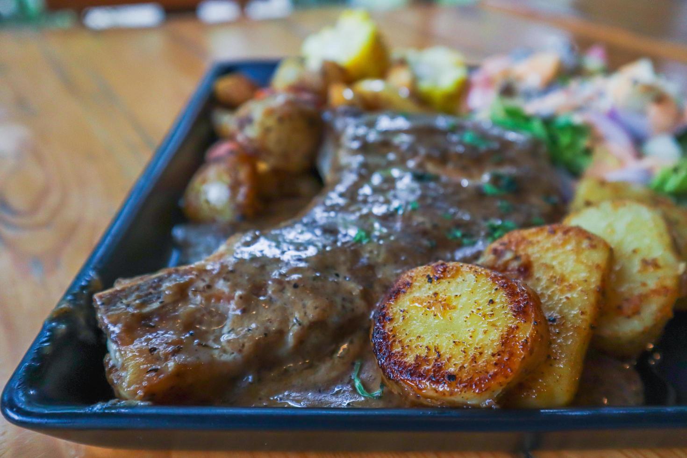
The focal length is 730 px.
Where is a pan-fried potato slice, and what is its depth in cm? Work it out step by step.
Pixel: (561, 298)
Edges: (554, 225), (557, 406)
Size in the image = sqrt((557 - 554)^2 + (406 - 225)^2) = 181 px
True size ≈ 5.4 cm
Depth = focal length * true size / size in the image = 730 * 5.4 / 181 = 21.8 cm
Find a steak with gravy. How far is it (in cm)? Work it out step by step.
Pixel: (324, 264)
Edges: (115, 388), (533, 140)
Size in the image = sqrt((533 - 115)^2 + (388 - 140)^2) = 486 px
True size ≈ 15.7 cm
Depth = focal length * true size / size in the image = 730 * 15.7 / 486 = 23.6 cm
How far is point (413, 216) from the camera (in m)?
0.256
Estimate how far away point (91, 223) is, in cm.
29.3
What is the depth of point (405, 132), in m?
0.293
